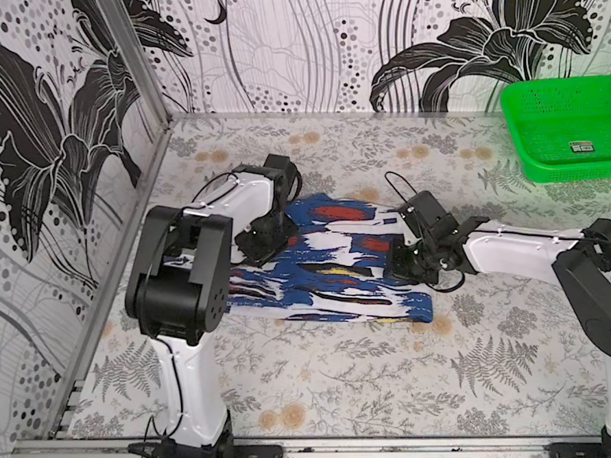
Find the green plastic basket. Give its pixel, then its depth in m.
(558, 134), 1.185 m
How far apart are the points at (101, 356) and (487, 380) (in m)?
0.668
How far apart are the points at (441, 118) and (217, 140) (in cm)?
54.7
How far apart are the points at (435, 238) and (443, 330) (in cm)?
22.2
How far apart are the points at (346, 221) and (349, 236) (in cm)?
5.1
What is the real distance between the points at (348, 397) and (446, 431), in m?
0.164
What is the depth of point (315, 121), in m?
1.233
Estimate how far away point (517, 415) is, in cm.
80.9
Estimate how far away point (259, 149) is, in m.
1.171
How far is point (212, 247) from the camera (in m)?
0.536
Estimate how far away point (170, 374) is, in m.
0.579
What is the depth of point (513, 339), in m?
0.885
